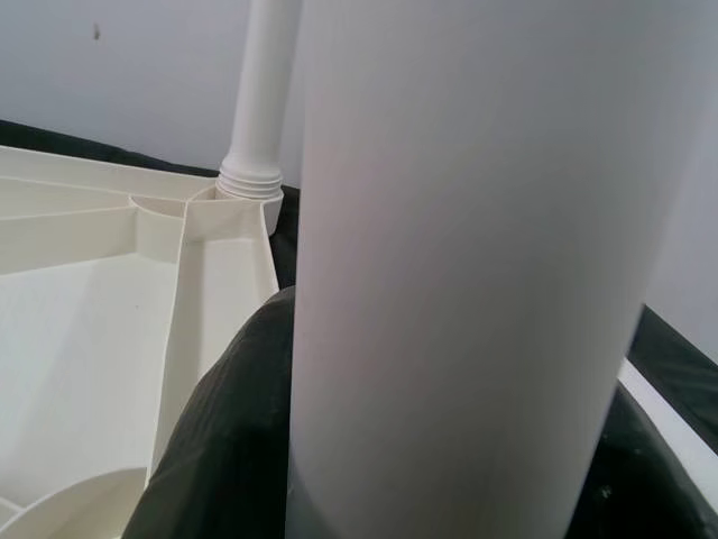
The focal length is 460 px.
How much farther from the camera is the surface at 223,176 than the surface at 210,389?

30.5 cm

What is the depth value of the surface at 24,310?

28.6 cm

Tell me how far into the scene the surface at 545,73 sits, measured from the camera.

4.3 cm

